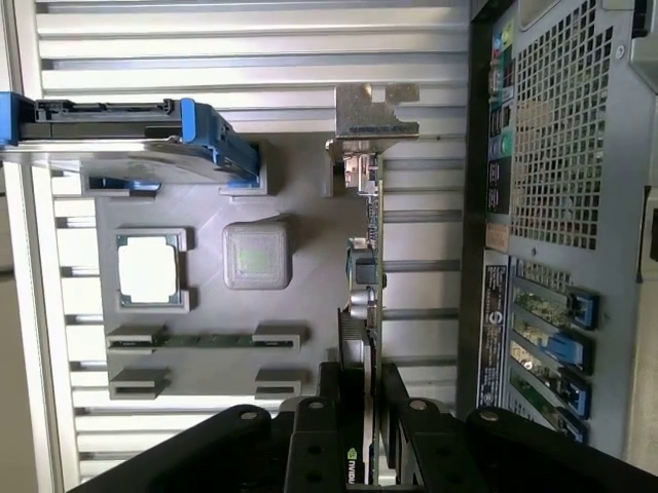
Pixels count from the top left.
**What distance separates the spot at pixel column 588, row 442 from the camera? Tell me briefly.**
About 17.8 centimeters from the camera.

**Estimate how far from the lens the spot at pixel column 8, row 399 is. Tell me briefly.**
Estimated at 130.1 centimeters.

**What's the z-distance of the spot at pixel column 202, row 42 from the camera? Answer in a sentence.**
It's about 30.0 centimeters away.

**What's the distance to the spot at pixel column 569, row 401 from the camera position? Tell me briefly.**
Roughly 18.8 centimeters from the viewpoint.

